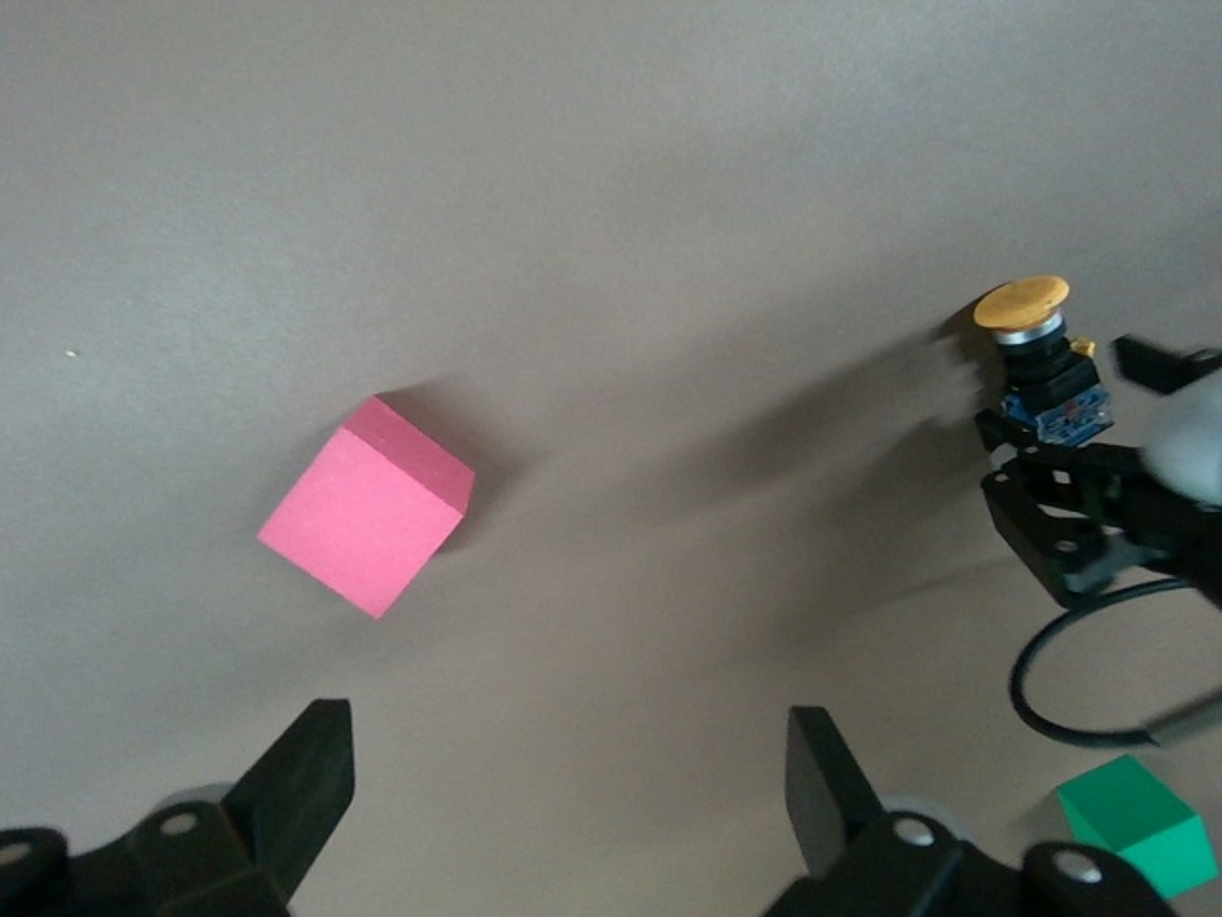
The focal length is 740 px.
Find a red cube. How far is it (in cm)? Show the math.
Position in the image: (367, 505)
Endpoints: (317, 580), (428, 437)
Size in the image = sqrt((428 - 317)**2 + (580 - 437)**2) = 181 px
Actual size ~ 7.5 cm
Distance from the camera = focal length * actual size / size in the image = 740 * 7.5 / 181 = 30.7 cm
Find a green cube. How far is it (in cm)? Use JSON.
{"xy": [1140, 824], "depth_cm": 40.5}
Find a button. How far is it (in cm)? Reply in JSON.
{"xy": [1041, 352], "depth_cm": 32.9}
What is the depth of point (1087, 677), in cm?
42.3
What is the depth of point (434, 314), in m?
0.330
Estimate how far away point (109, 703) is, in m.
0.373
